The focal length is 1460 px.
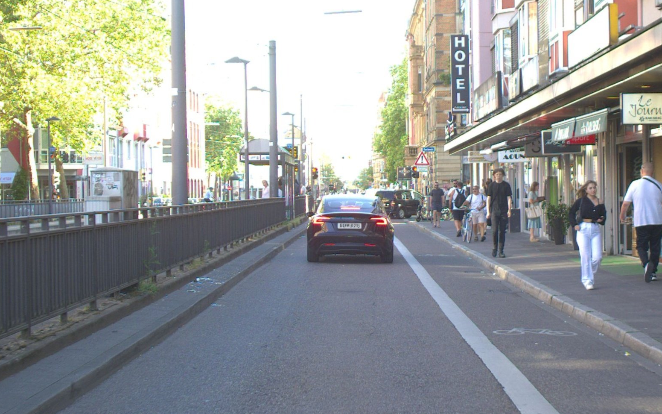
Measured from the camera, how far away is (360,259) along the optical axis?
3001 cm

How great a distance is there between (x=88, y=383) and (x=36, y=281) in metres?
1.03

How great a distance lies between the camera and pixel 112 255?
1461 cm

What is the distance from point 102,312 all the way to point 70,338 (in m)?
1.24

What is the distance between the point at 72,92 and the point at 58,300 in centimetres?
6894

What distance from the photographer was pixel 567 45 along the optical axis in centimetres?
3456

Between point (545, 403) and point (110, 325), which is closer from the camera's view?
point (545, 403)

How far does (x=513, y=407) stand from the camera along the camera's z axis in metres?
10.8

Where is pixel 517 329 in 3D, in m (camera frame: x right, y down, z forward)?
(2.25, 1.46, 17.65)

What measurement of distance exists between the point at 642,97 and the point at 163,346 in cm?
1455

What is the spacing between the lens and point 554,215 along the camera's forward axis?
134 ft

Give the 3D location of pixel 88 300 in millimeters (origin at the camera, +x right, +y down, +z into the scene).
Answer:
(-2225, 850, 13417)

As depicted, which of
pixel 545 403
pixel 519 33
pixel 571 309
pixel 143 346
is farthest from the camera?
pixel 519 33

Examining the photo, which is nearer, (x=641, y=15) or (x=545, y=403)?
(x=545, y=403)

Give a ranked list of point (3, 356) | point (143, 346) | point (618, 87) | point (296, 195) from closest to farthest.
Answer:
point (3, 356) → point (143, 346) → point (618, 87) → point (296, 195)

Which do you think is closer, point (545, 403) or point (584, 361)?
point (545, 403)

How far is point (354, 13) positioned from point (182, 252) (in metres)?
42.3

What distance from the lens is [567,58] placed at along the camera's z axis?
34787mm

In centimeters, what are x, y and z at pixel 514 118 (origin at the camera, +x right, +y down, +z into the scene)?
(583, -279, 4634)

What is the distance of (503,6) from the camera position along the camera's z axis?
173ft

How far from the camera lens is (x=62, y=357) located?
1155 cm

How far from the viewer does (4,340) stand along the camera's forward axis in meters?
10.4

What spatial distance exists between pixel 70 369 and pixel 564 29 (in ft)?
82.8
